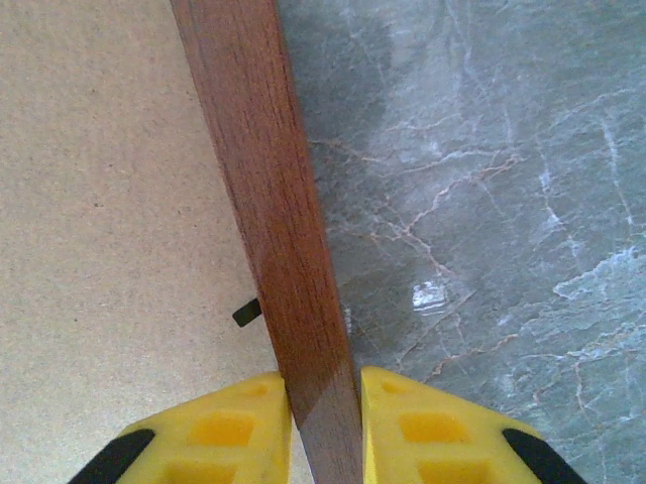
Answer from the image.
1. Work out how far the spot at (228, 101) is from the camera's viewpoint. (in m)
approximately 0.068 m
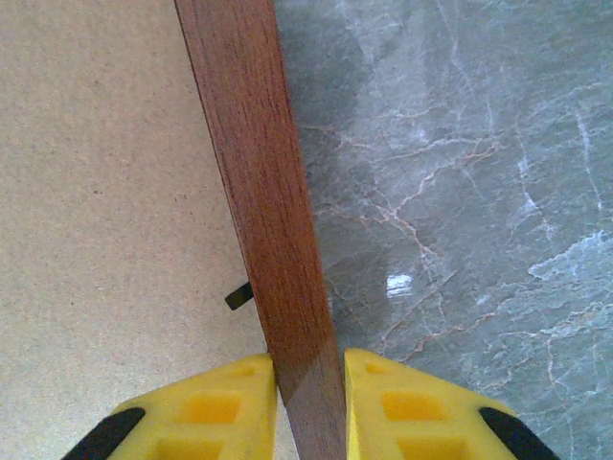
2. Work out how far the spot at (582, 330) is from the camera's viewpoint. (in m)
approximately 0.106 m
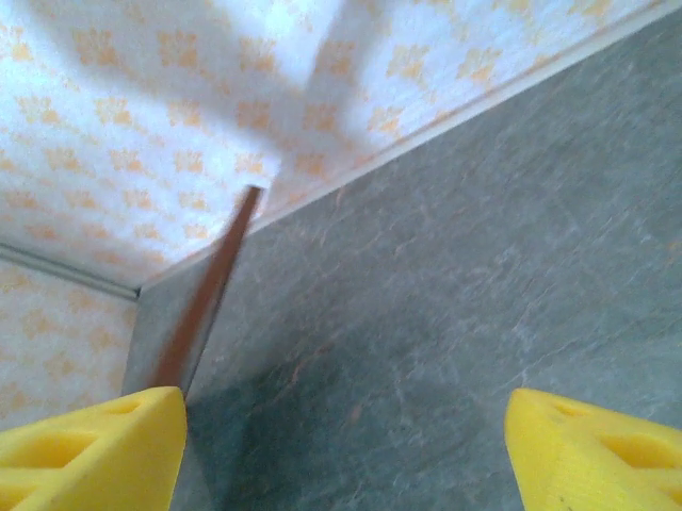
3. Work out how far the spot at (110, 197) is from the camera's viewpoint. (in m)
approximately 0.705 m
